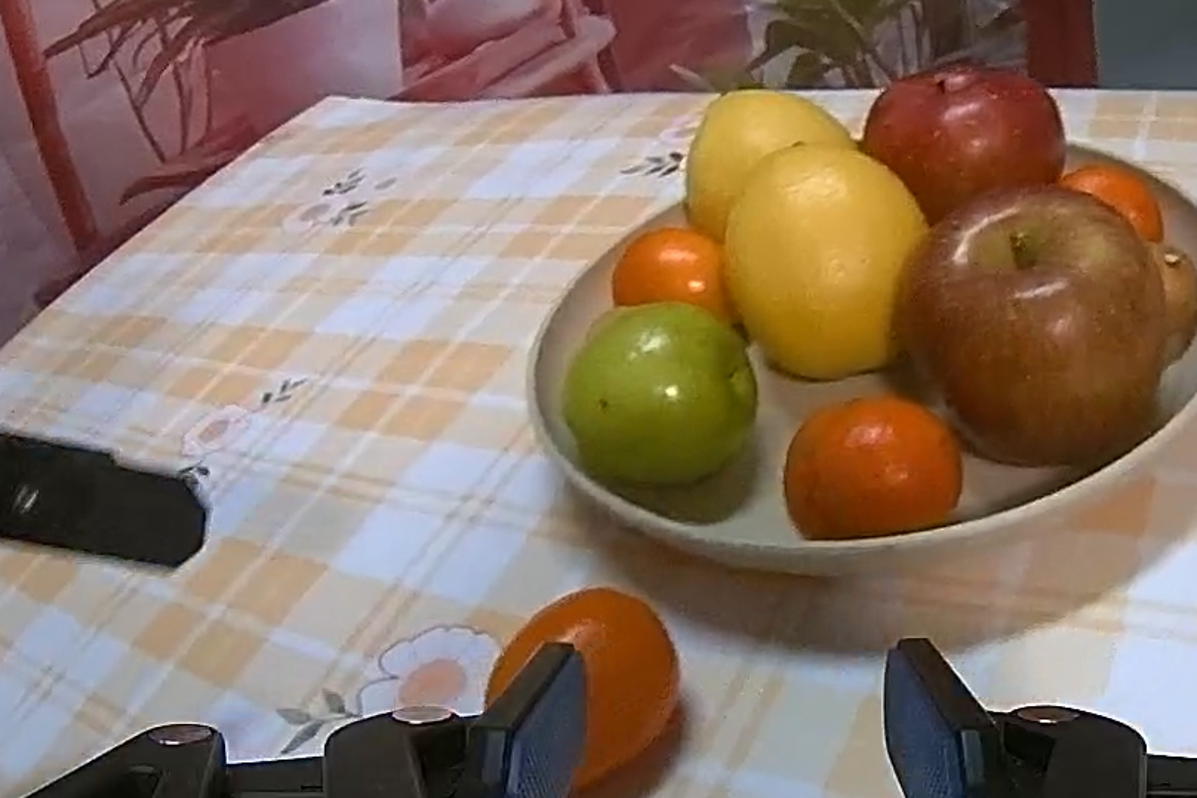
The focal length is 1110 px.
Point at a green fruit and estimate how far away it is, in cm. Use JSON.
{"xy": [658, 382], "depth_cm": 26.3}
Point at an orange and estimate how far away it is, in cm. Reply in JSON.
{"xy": [873, 464], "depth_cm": 22.6}
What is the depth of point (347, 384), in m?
0.378
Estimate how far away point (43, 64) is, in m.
0.598
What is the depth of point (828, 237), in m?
0.276
